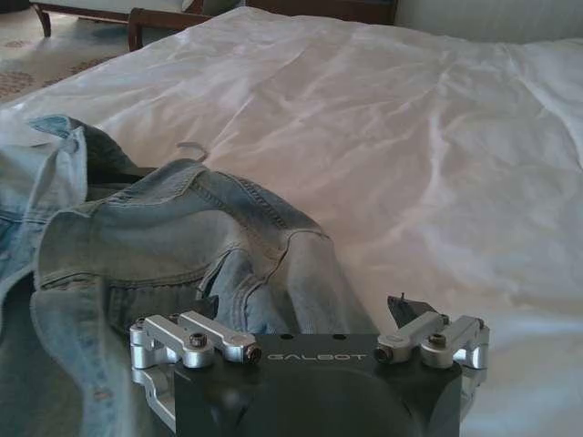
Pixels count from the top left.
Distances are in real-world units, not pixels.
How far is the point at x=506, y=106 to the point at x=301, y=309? They're about 27.6 in apart.
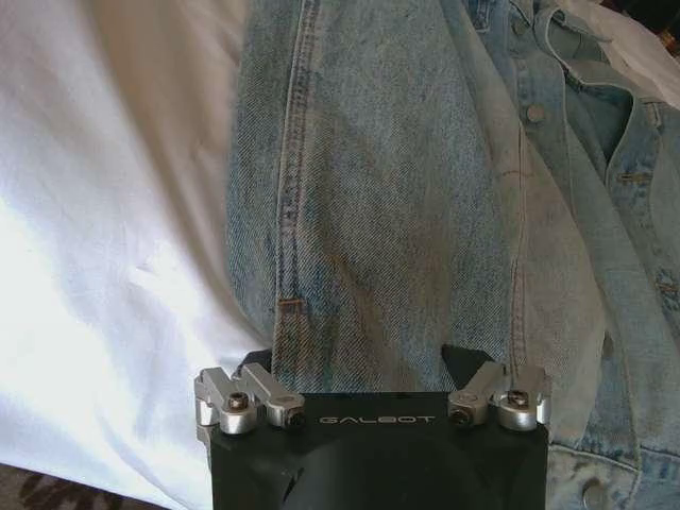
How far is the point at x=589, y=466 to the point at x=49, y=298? They're about 12.0 in apart.
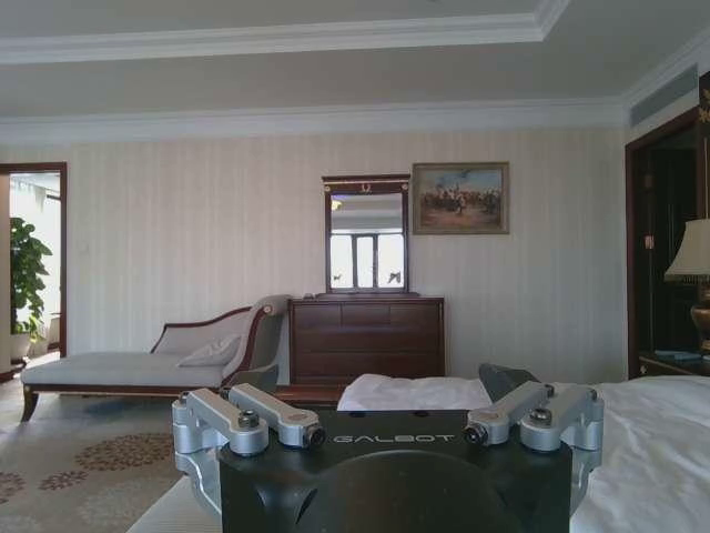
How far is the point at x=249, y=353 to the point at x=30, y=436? They're about 53.5 in apart.
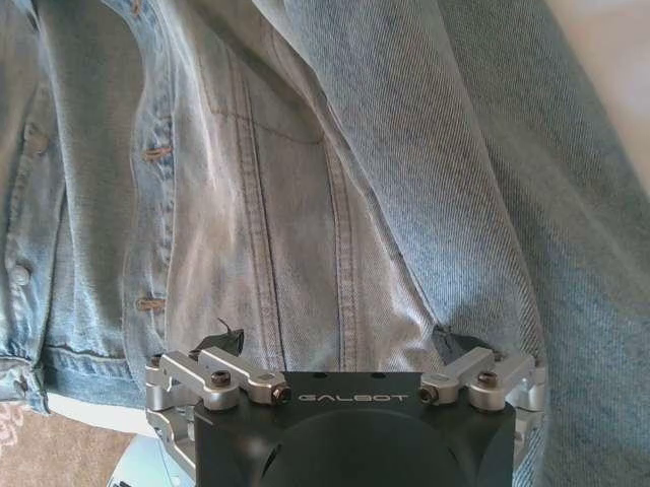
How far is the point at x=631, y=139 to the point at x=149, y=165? They're about 11.9 in apart.
